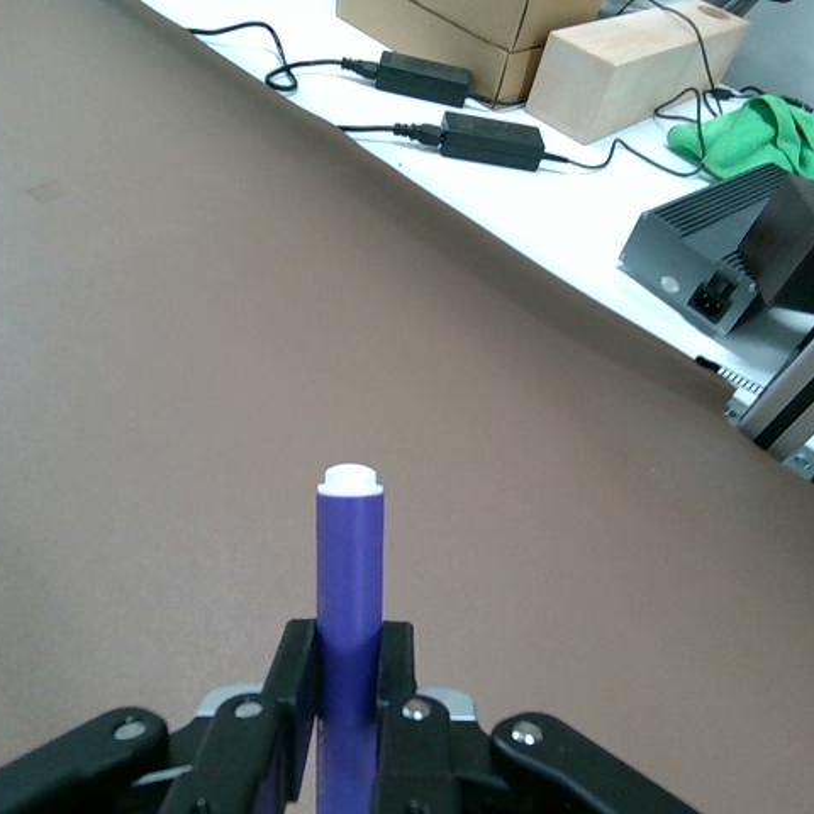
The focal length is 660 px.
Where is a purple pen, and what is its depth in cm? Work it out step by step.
Location: (346, 496)
Edge pixels: (321, 639), (379, 639)
Apparent size = 379 − 321 = 58 px
Actual size ≈ 1.3 cm
Depth = focal length × actual size / apparent size = 660 × 1.3 / 58 = 14.8 cm
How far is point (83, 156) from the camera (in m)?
0.551
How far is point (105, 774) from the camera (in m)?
0.100
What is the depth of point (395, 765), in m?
0.096
